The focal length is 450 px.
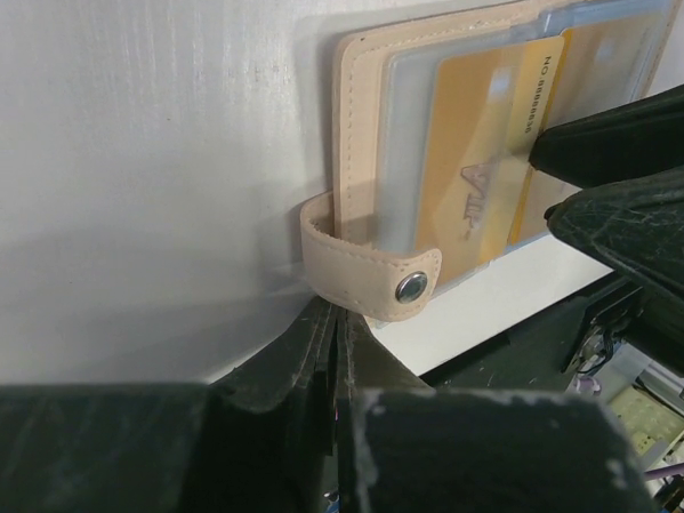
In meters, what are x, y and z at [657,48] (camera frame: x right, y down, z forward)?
(0.130, -0.086, 0.179)

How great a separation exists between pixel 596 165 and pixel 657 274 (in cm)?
5.3

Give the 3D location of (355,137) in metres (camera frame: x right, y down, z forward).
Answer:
(0.004, -0.031, 0.117)

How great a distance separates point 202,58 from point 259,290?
66 millimetres

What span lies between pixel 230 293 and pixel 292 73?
61 mm

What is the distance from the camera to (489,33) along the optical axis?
0.406 ft

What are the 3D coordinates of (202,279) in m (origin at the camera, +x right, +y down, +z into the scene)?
(-0.037, 0.006, 0.118)

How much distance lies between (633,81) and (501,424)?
0.20 metres

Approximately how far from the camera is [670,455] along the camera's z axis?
61.3 centimetres

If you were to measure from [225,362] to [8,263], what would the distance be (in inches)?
2.65

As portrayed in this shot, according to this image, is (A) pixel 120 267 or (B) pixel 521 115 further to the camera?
(B) pixel 521 115

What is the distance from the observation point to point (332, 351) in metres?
0.11

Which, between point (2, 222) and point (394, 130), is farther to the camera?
point (394, 130)

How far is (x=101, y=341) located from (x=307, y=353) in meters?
0.06

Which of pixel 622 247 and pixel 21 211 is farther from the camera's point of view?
pixel 622 247

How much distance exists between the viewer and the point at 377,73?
111 millimetres

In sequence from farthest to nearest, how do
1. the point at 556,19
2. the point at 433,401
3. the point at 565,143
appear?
the point at 565,143 → the point at 556,19 → the point at 433,401

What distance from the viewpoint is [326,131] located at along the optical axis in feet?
0.38

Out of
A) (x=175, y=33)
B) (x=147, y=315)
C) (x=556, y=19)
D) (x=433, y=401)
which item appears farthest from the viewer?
(x=556, y=19)

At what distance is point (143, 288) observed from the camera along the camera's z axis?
0.11m

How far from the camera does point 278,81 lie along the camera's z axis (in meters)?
0.10

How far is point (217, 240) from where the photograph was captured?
11.5cm

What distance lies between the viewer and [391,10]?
4.20 inches
